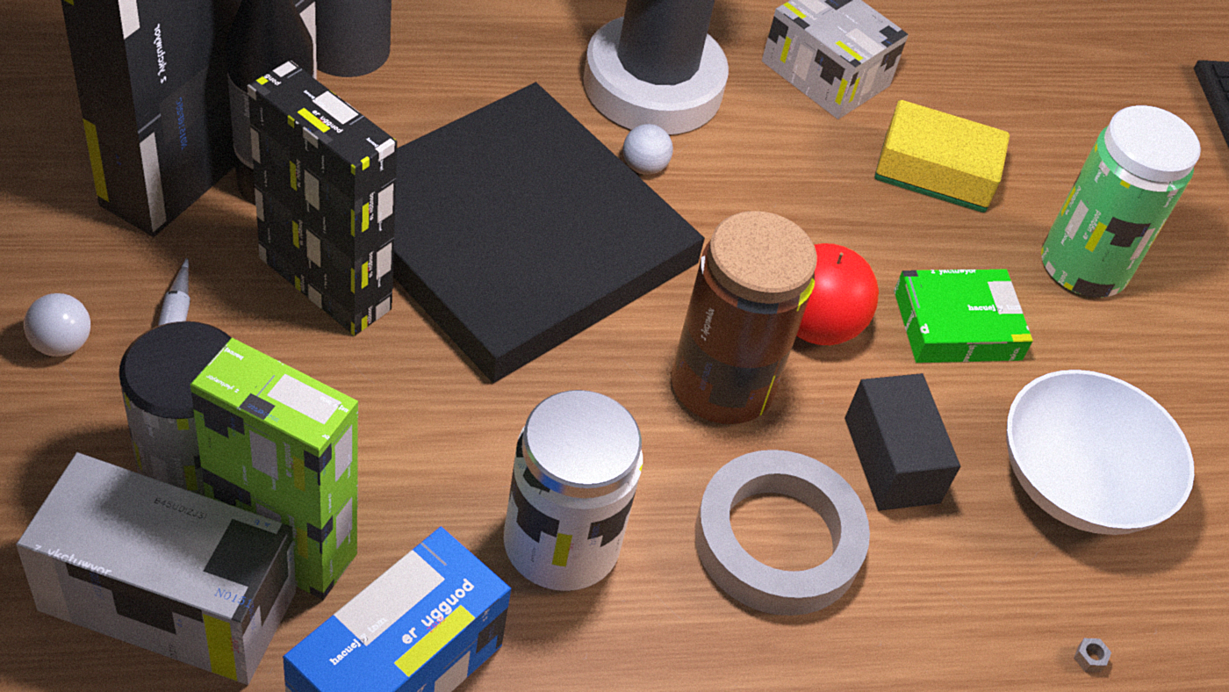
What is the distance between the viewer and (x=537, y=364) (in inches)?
44.01

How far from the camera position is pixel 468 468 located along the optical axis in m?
1.06

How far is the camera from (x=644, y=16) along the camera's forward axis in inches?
48.02

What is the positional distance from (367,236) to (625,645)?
12.55 inches

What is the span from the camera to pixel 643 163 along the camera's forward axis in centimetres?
122.6

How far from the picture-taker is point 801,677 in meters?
0.99

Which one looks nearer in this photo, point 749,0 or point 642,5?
point 642,5

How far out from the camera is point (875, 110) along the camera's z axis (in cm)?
133.5

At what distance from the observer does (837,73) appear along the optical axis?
1293mm

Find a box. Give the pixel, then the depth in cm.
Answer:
[160, 567], 89.1 cm

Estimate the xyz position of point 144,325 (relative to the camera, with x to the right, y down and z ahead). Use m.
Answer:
(-0.330, -0.014, 1.094)

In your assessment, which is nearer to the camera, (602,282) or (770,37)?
(602,282)

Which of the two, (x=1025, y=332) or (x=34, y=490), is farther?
(x=1025, y=332)

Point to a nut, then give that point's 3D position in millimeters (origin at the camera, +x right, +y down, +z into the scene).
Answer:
(1095, 648), at (318, 200, 1028)

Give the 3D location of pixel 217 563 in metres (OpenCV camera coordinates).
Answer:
(-0.229, 0.125, 0.897)

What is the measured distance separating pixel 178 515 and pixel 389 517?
155 millimetres

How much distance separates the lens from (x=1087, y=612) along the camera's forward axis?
1.05 meters

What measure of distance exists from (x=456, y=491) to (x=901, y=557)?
30.5 cm

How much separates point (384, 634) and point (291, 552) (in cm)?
9.0
